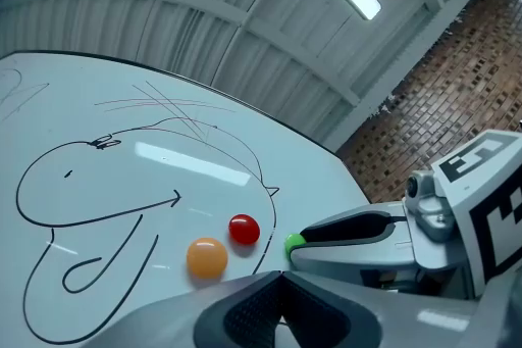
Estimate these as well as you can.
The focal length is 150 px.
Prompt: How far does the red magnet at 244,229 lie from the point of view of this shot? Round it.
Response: 5 inches

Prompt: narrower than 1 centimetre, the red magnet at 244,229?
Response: no

